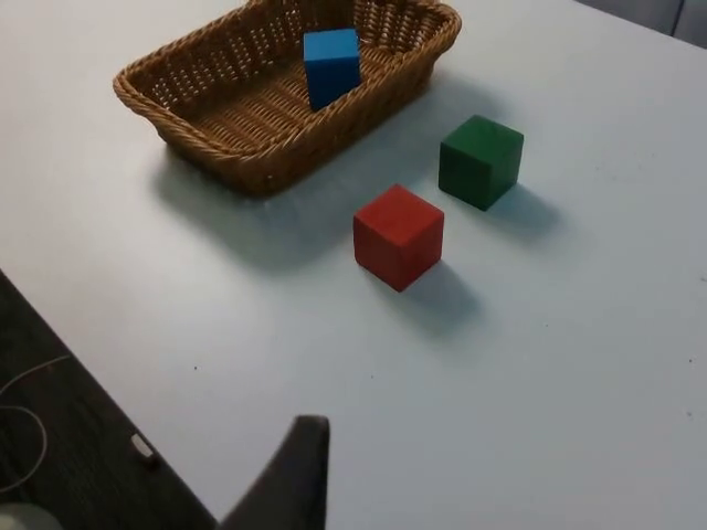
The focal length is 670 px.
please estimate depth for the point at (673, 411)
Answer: about 0.435m
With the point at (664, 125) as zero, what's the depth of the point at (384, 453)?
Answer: about -0.211m
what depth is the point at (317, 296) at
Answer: about 0.512m
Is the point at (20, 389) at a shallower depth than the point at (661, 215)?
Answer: nope
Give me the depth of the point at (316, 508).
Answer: about 0.088m
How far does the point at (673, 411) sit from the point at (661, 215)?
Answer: about 0.188m
